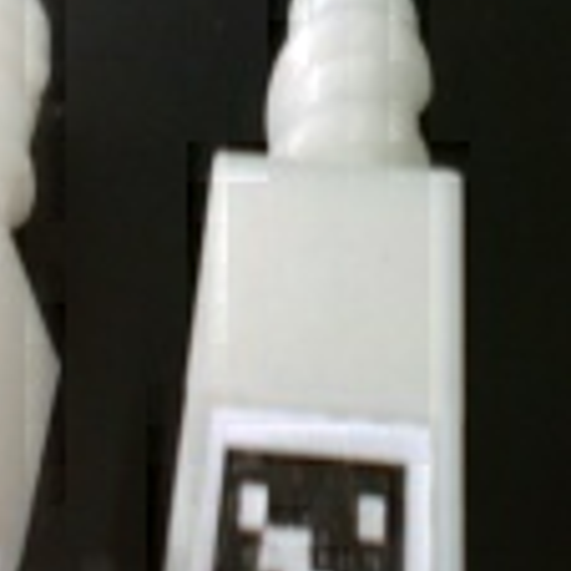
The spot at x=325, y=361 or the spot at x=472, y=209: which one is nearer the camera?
spot at x=325, y=361
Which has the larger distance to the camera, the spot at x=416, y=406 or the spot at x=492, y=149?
spot at x=492, y=149
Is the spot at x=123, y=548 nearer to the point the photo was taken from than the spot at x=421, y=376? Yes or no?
no
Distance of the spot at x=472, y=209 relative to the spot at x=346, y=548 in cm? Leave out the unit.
5.8
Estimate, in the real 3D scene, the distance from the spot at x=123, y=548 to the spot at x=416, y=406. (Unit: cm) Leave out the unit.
5.0
